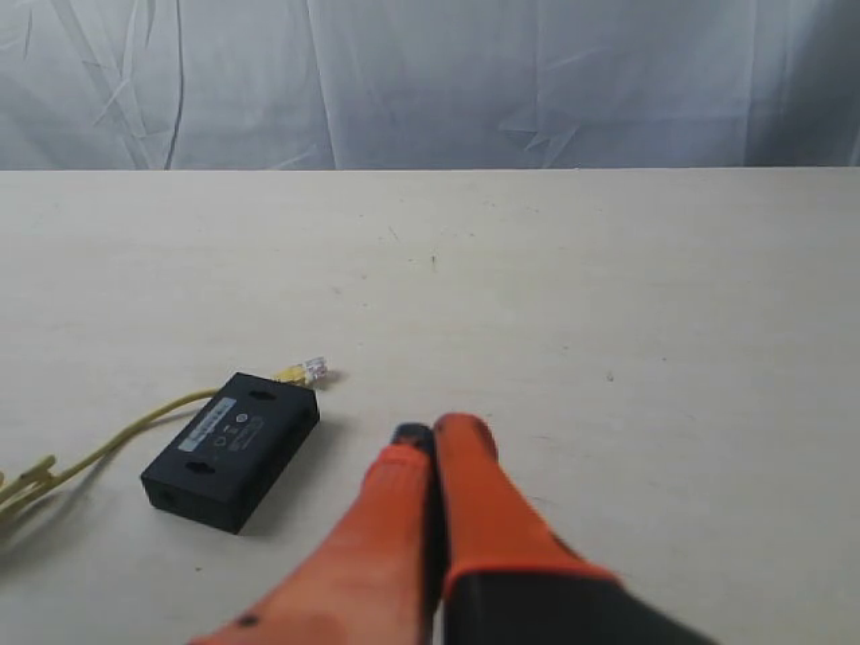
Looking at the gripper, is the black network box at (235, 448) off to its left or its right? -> Left.
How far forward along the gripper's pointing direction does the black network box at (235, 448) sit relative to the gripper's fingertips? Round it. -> 20 centimetres.
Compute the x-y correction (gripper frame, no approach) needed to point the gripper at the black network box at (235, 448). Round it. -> Left: 10 centimetres and down: 12 centimetres.
